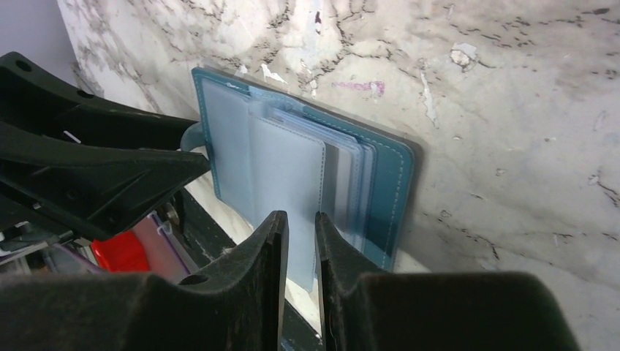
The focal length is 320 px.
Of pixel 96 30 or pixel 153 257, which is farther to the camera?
pixel 153 257

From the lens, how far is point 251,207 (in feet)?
0.711

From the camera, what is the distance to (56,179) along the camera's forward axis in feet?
0.590

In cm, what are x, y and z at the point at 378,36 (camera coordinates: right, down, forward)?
(2.4, -5.0, 11.2)

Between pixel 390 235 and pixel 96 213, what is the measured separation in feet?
0.581

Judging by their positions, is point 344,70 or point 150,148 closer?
point 344,70

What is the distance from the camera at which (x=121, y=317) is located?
0.031m

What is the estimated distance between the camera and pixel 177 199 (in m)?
0.362

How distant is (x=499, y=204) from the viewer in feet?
0.339

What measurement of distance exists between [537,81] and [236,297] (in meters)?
0.092

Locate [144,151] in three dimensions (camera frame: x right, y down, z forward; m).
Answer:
(-0.104, -0.016, 0.196)

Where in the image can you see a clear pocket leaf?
(288, 183)

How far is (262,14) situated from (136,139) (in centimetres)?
13.7

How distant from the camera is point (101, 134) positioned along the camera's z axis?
216 mm

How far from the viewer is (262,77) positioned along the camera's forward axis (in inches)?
6.65

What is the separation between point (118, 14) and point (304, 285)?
0.296m

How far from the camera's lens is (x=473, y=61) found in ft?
0.305

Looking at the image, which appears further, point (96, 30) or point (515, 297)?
point (96, 30)
